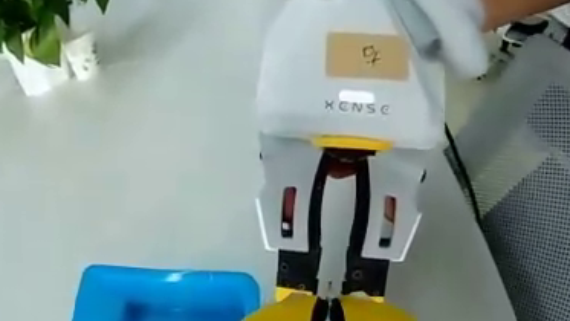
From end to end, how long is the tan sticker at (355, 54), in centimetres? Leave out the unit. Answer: 2.5
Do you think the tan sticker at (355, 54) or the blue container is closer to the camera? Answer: tan sticker
